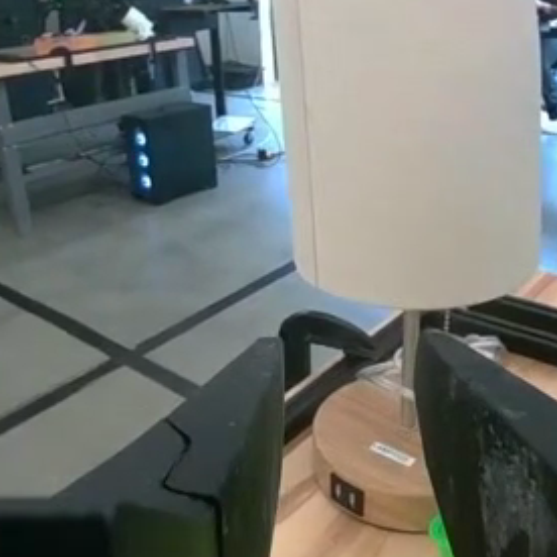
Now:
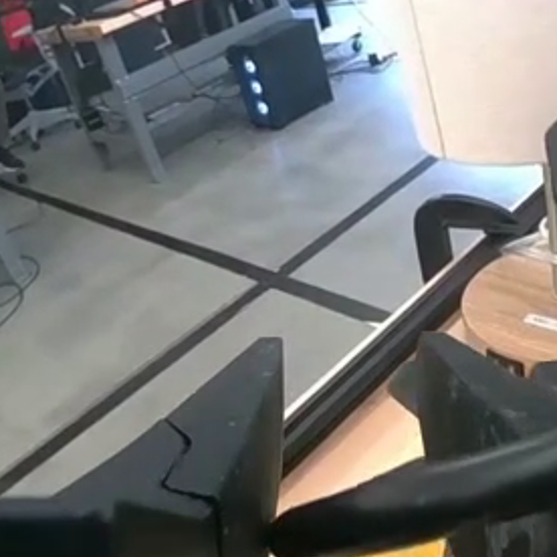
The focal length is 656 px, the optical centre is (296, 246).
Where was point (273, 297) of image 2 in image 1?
[124, 376]
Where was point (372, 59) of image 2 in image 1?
[261, 154]
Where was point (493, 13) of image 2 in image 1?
[377, 170]
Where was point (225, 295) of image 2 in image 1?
[73, 367]
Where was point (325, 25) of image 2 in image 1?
[221, 113]
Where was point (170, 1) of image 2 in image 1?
[71, 59]
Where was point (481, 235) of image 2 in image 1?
[340, 354]
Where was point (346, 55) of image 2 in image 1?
[236, 145]
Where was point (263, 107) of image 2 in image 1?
[146, 181]
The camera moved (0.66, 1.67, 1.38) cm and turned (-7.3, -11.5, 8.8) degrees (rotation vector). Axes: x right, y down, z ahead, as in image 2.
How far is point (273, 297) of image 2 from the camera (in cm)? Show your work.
Same point in image 1: (124, 376)
Lens distortion: small
Corrected for the turn = (124, 376) rotated by (7.3, 11.5, -8.8) degrees = (275, 302)
Shift in y = 302 − 297 = 5 px, too small to triangulate
Depth by eye ≈ 222.5 cm
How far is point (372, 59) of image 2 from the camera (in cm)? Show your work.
Same point in image 1: (261, 154)
Lens distortion: small
Corrected for the turn = (261, 154) rotated by (7.3, 11.5, -8.8) degrees = (373, 62)
Shift in y = 62 − 59 = 3 px, too small to triangulate
Depth by eye ≈ 426.9 cm
